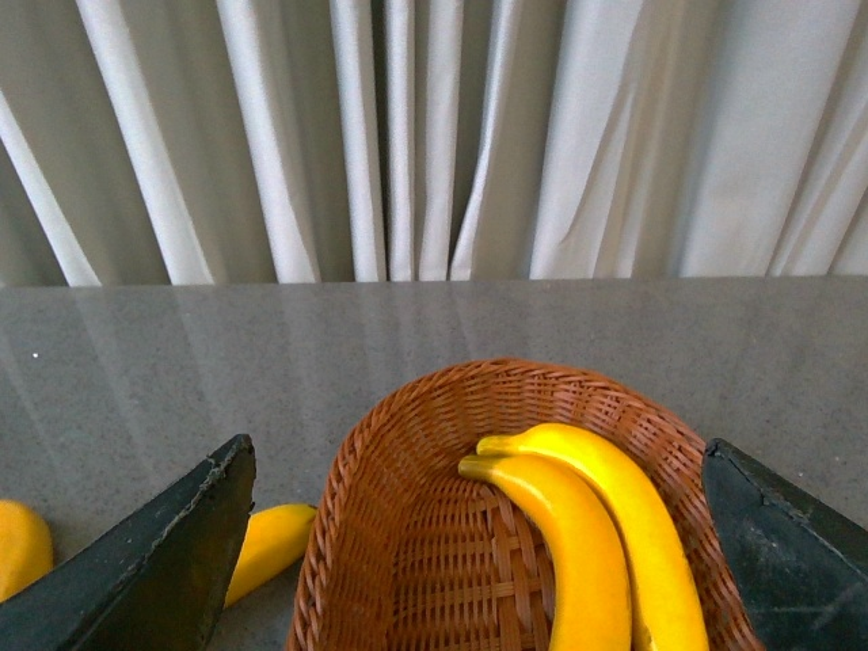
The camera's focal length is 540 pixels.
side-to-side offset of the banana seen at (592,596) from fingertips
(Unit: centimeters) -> 7.0cm right, more or less.
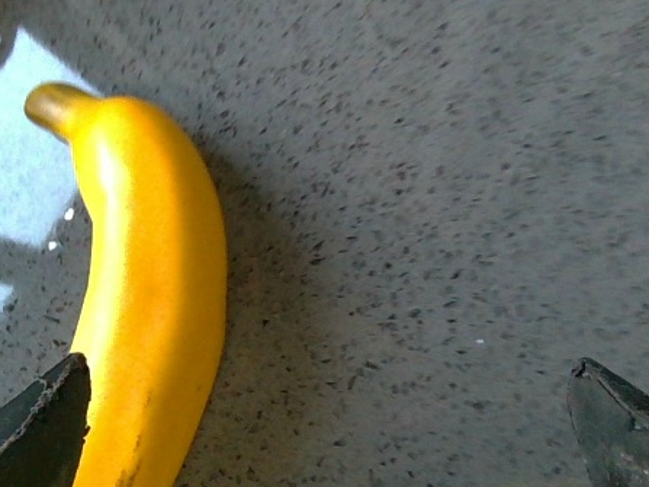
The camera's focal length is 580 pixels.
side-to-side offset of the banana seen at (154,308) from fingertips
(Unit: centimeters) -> 4.0cm left, more or less.
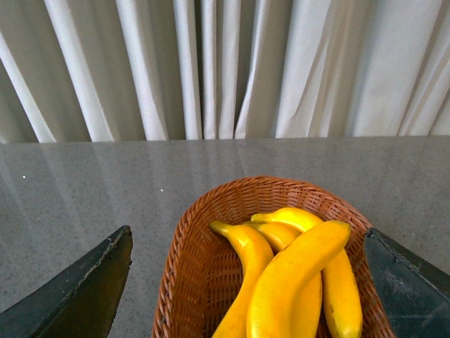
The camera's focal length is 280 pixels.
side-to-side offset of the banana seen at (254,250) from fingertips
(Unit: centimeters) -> 2.6cm right, more or less.
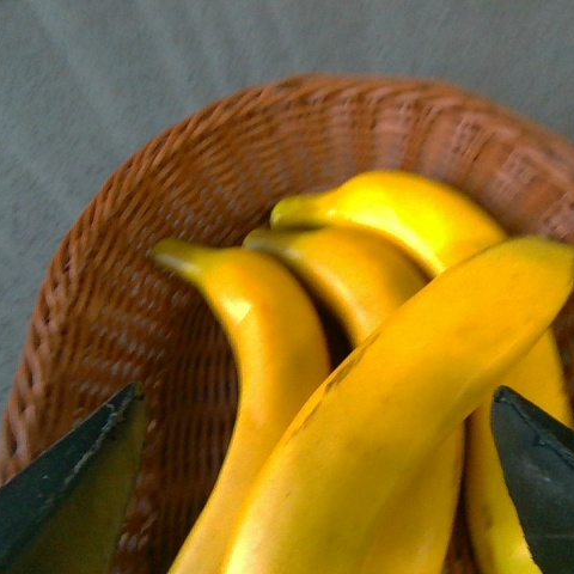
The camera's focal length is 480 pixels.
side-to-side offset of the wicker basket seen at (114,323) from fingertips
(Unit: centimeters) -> 8.6cm left, more or less.
